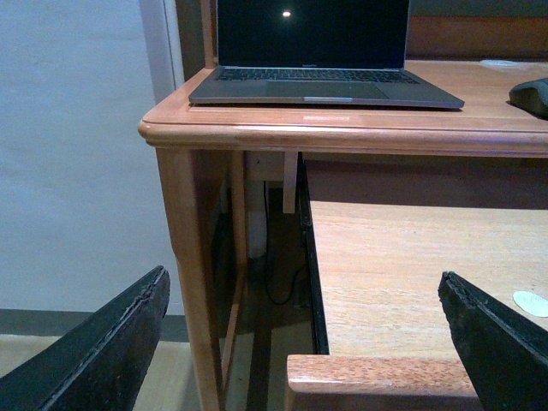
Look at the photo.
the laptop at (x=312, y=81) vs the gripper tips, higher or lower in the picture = higher
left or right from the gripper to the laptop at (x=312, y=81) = right
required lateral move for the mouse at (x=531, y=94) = right
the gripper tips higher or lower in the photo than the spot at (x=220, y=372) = higher
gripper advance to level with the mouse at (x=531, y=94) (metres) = 0.302
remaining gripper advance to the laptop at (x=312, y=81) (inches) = 15.2
